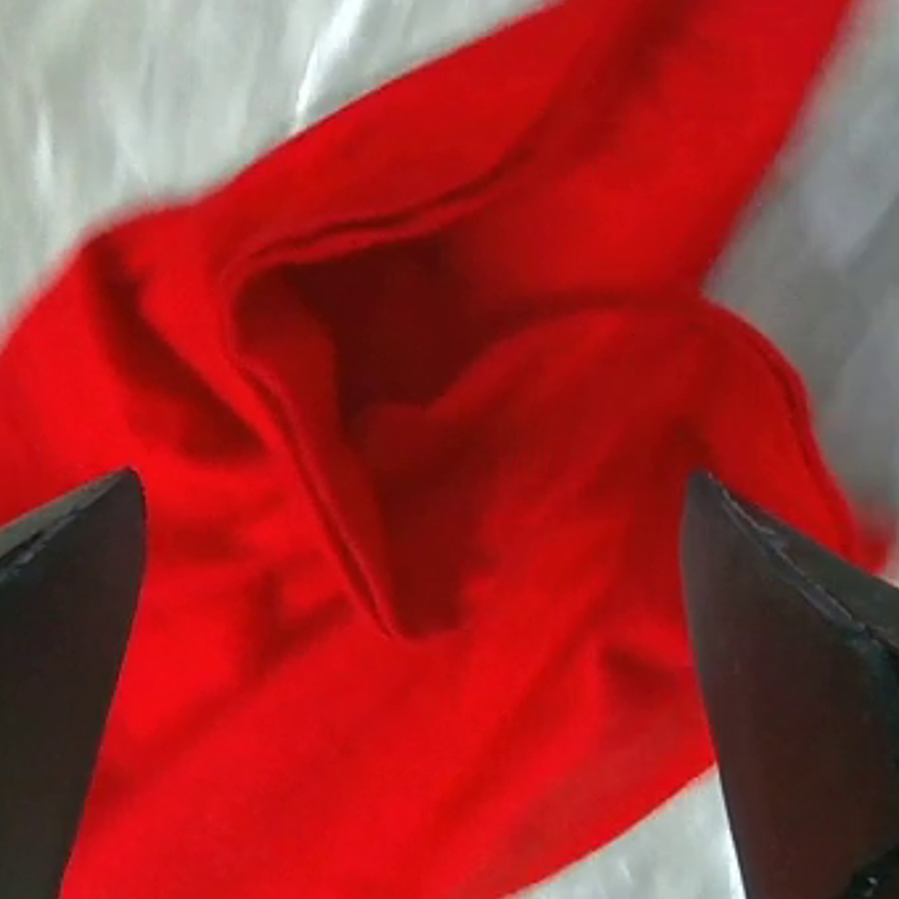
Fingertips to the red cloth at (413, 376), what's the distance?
roughly 9.2 cm

